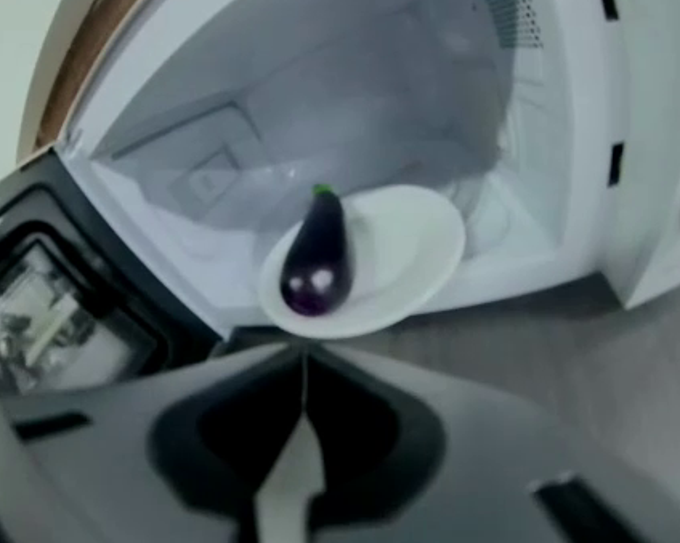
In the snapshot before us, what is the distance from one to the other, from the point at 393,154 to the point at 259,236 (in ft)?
0.67

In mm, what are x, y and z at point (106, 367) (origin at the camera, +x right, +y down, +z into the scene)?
(-186, 89, 142)

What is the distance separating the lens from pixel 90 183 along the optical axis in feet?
0.38

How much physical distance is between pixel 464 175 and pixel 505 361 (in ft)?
0.52

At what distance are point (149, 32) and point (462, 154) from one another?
276 mm

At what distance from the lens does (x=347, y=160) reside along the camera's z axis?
331mm

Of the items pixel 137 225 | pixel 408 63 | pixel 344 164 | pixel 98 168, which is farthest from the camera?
pixel 344 164

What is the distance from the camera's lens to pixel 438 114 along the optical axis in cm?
26.2

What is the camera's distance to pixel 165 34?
57 millimetres

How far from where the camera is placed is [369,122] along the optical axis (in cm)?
30.6

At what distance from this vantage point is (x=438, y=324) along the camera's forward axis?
179mm

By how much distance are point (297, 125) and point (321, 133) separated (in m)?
0.04

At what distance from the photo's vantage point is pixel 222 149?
279 mm

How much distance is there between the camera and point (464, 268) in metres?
0.15

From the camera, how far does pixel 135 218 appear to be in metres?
0.15

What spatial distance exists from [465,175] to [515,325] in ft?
0.44

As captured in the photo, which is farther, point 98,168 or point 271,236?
point 271,236

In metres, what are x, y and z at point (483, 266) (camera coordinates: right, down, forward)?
(0.090, -0.001, 0.144)

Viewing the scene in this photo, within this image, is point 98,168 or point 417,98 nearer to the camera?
point 98,168

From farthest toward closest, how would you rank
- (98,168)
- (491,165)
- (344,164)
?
(344,164) → (491,165) → (98,168)

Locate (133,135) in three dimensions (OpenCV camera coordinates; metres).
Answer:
(-0.165, -0.106, 0.132)

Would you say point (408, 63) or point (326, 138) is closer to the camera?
point (408, 63)

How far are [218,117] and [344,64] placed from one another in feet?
0.62
